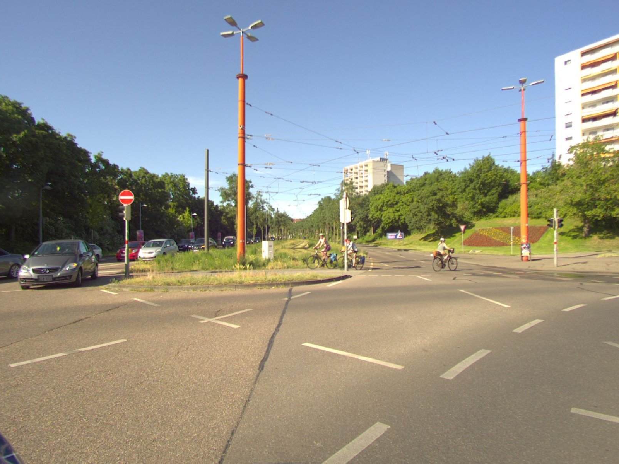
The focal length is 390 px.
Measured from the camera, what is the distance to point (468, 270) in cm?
2185

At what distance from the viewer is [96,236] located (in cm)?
4514

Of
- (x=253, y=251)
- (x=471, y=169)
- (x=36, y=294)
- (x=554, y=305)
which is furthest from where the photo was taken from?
(x=471, y=169)

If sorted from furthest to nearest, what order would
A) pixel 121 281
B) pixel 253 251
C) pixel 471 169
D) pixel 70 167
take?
pixel 471 169 → pixel 70 167 → pixel 253 251 → pixel 121 281

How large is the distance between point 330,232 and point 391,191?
45.7ft

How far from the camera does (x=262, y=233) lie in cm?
6323

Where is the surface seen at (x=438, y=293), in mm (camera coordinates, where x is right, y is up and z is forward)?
(3603, -1671, 11112)

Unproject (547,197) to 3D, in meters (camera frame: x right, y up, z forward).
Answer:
(33.04, 4.75, 56.09)

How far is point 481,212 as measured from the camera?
6263 cm

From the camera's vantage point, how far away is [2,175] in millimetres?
28819

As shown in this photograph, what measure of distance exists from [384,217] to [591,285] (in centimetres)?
5890

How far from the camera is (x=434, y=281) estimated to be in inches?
579

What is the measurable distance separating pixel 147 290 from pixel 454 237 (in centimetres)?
5466

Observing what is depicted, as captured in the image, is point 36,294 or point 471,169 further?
point 471,169

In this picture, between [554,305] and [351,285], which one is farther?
[351,285]

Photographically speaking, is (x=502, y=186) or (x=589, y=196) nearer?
(x=589, y=196)

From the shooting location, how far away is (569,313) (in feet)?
26.8

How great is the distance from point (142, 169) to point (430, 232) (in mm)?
48065

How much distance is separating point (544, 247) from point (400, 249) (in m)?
17.4

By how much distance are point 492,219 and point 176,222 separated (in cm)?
5065

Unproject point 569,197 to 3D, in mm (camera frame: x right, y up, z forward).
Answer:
(34850, 4527, 54420)

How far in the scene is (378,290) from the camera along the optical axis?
11484mm

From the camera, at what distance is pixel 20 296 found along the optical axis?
1051cm
